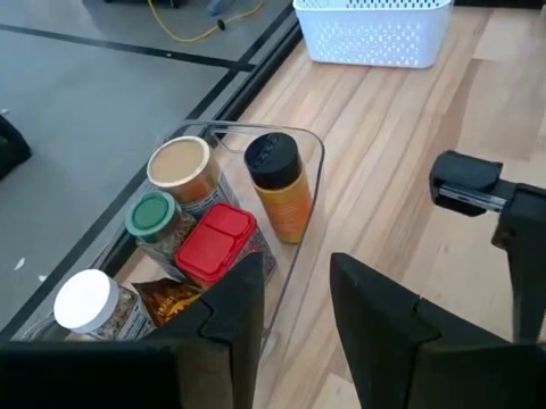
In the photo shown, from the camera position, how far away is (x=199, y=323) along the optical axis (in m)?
0.065

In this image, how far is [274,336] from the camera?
0.326 m

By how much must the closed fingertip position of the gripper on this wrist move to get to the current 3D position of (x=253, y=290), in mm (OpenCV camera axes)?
(-12, -1, -29)

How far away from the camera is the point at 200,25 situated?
95.93 inches

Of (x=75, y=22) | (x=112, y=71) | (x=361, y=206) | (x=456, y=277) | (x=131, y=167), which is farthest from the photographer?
(x=75, y=22)

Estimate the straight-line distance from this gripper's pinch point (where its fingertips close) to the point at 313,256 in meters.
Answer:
0.257

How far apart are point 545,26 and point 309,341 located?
49.1 cm

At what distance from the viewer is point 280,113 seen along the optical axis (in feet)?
1.627

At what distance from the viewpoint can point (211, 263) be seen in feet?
0.934

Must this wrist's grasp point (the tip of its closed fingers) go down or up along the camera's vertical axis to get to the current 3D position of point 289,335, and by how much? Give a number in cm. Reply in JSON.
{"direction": "down", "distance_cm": 9.6}

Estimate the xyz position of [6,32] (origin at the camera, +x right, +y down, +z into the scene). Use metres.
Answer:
(-2.334, -1.507, 3.153)

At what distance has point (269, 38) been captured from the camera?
85.53 inches

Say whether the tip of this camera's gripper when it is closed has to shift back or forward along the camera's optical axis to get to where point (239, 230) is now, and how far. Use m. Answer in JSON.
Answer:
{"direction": "forward", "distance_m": 0.187}

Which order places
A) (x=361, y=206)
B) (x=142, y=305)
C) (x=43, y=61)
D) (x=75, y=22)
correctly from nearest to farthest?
1. (x=142, y=305)
2. (x=361, y=206)
3. (x=43, y=61)
4. (x=75, y=22)

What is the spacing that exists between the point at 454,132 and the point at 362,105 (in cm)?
11.5

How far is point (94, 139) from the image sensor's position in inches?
77.78

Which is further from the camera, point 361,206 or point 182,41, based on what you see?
point 182,41

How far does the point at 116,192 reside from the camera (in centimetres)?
169.8

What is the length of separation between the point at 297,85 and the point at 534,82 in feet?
0.929

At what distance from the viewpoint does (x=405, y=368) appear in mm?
63

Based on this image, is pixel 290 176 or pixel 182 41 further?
pixel 182 41

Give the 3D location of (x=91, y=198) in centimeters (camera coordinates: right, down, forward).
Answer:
(-85.7, -2.9, 171.5)

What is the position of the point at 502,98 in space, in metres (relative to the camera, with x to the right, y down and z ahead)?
(0.261, -0.121, 0.422)

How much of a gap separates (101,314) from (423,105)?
16.02 inches

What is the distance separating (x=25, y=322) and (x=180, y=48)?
1768 millimetres

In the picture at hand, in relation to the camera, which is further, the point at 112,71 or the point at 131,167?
the point at 112,71

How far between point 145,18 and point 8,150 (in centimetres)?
140.1
